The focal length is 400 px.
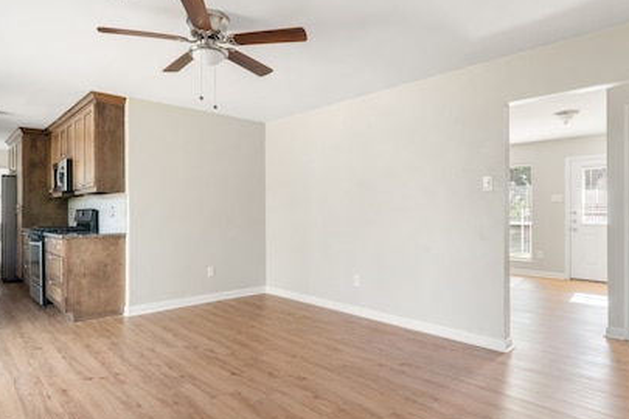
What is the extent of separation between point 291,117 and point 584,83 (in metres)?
3.39

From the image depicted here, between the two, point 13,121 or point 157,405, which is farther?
point 13,121

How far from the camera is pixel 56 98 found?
4457mm

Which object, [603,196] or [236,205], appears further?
[603,196]

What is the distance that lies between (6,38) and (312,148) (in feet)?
10.9

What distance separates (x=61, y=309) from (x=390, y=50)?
440 centimetres

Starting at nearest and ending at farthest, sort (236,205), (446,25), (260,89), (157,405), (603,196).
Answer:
(157,405)
(446,25)
(260,89)
(236,205)
(603,196)

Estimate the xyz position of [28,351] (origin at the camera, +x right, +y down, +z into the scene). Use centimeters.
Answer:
(-248, 123, 330)

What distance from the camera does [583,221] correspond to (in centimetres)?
733

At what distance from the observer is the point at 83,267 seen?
4239mm

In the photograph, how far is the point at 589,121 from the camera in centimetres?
617

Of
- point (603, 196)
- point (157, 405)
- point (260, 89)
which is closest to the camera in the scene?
point (157, 405)

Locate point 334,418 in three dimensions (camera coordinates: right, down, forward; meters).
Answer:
(0.11, 1.22, 2.35)

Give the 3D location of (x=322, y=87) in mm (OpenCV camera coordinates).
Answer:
(63, -1298, 4294)

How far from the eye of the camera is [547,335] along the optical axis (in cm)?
404

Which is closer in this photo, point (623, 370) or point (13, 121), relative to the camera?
point (623, 370)

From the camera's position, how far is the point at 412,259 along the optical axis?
4.19 metres

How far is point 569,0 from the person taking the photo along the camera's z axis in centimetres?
261

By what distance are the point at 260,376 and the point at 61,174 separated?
4222mm

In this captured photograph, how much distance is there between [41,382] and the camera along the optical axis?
8.88ft

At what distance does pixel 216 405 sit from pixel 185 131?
353 centimetres

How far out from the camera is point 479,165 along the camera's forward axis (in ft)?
12.2

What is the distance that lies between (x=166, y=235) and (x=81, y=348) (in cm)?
169
